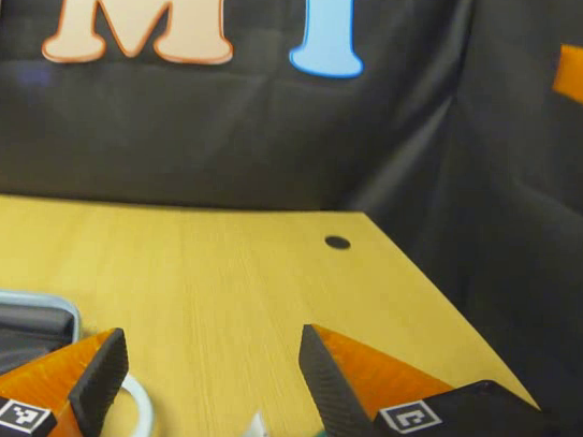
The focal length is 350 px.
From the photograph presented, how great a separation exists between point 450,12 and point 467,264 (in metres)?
0.74

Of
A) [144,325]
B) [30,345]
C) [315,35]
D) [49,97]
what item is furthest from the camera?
[315,35]

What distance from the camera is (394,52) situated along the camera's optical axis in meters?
0.66

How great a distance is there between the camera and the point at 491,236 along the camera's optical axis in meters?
0.77

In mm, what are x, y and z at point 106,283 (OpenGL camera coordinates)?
(-252, -111, -423)

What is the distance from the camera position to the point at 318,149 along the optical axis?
2.362 ft

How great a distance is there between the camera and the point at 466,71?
28.93 inches

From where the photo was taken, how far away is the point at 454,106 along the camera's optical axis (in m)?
0.79

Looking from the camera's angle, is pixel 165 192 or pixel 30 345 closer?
pixel 30 345

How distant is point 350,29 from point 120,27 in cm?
45.0

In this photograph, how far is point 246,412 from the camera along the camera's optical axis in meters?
0.30

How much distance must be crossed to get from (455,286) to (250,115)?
2.461 ft

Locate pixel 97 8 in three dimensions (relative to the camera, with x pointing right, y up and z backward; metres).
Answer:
(-0.312, 0.410, -0.412)

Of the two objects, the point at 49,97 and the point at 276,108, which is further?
the point at 276,108

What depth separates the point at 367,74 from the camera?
0.67 metres

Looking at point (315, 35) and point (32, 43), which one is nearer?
point (32, 43)

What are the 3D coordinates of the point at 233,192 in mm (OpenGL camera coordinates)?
(-120, 61, -709)

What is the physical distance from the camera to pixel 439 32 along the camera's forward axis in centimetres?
67.9

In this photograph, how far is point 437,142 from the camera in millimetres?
799

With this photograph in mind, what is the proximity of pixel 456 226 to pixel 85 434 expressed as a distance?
93.6 cm

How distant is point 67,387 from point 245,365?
31.0 centimetres

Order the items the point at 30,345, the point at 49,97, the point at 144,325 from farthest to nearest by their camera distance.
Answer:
the point at 49,97, the point at 144,325, the point at 30,345

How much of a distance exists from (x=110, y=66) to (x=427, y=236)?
91.2cm
